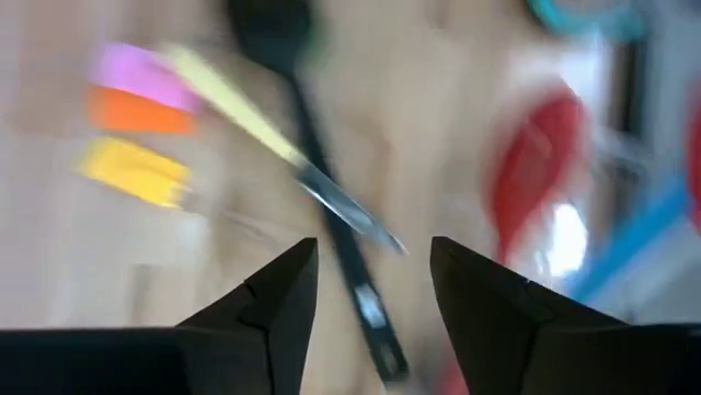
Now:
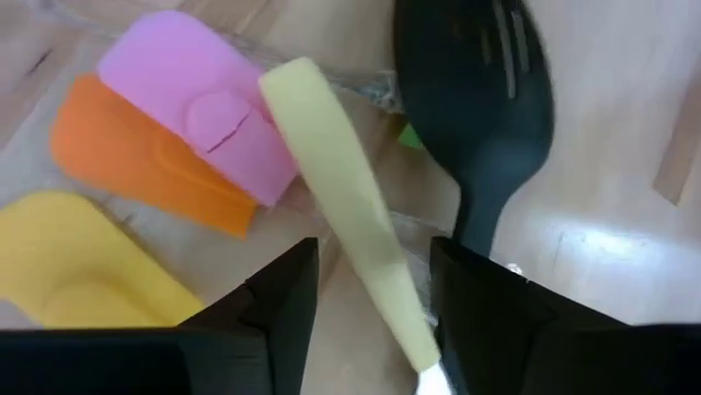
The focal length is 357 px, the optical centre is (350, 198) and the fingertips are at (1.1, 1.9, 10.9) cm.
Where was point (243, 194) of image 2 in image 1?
[181, 112]
